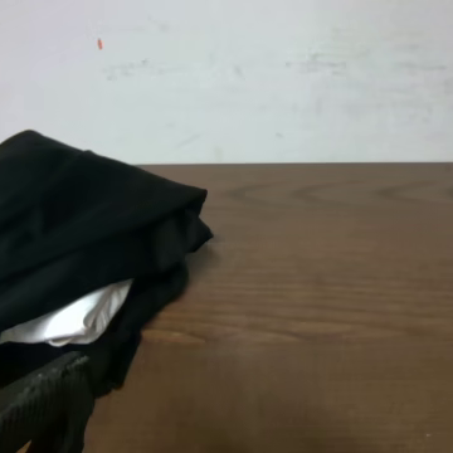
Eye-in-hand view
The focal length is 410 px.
When adding a border on one side to centre the black garment at (22, 228), which side is left without a border, right or left? Answer: right
If this image were displayed normally, would the white cloth at (74, 325) show up on the right or left half? Answer: left
If the robot turns its camera a little to the right, does the black garment at (22, 228) move toward the middle of the view? Answer: no
